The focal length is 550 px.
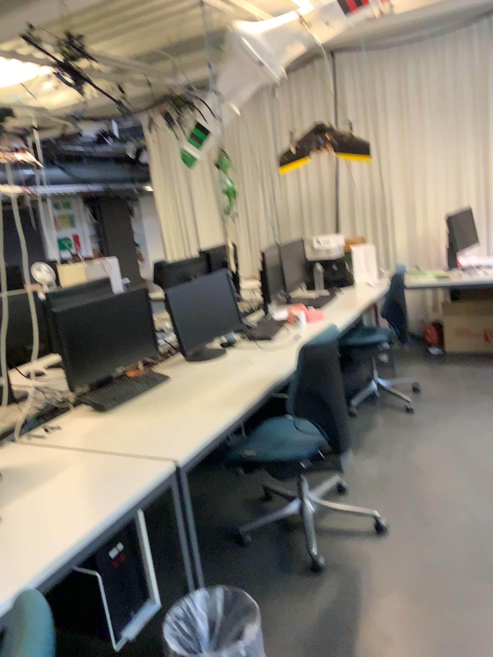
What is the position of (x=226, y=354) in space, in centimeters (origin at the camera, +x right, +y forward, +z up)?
(-12, 311, -16)

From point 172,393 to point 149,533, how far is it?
701 mm

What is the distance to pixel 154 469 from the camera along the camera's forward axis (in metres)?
1.79

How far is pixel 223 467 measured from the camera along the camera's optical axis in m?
2.64

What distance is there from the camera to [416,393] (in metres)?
4.08

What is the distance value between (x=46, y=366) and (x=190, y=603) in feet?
4.19

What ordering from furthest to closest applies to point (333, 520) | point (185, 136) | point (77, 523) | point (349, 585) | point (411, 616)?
point (185, 136) → point (333, 520) → point (349, 585) → point (411, 616) → point (77, 523)

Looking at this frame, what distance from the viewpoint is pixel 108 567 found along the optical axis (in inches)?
71.9

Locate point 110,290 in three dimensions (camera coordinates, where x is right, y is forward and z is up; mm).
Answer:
(-700, 2793, 187)

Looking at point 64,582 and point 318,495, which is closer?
point 64,582

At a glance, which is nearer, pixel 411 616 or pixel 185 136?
pixel 411 616

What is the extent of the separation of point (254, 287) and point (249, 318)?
29 cm

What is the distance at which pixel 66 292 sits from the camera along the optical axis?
8.32 ft

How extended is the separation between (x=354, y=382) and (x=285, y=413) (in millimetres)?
975

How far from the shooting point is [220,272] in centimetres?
335

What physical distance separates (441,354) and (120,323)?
10.7ft

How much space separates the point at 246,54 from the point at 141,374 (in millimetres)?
2271

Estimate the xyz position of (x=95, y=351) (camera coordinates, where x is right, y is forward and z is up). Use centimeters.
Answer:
(-69, 247, -11)

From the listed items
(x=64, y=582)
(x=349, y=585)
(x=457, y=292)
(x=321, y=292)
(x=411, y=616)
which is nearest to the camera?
(x=64, y=582)

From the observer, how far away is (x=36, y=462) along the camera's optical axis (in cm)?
197

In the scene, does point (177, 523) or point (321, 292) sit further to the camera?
point (321, 292)

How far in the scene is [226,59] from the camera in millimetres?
3650

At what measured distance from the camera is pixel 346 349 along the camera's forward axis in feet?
10.8
